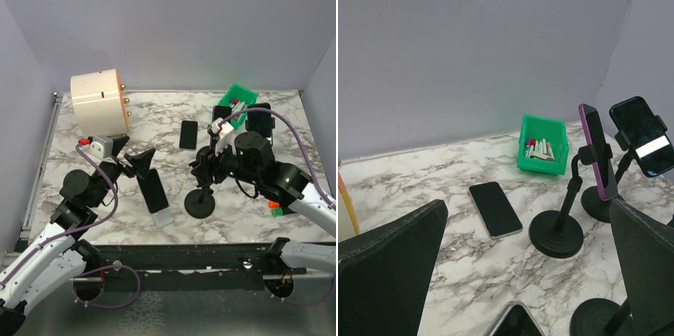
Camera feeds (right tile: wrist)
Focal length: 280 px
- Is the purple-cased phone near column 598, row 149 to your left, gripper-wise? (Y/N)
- N
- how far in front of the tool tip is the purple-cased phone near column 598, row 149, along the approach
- about 20.6 cm
